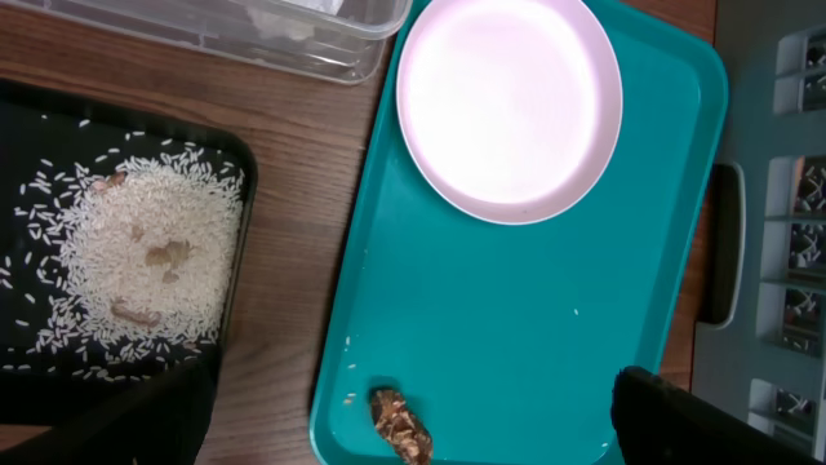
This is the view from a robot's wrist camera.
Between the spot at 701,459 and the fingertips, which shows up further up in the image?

The fingertips

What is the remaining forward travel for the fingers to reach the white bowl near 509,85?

Approx. 27.3 cm

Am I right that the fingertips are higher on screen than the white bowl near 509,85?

No

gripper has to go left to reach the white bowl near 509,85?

No

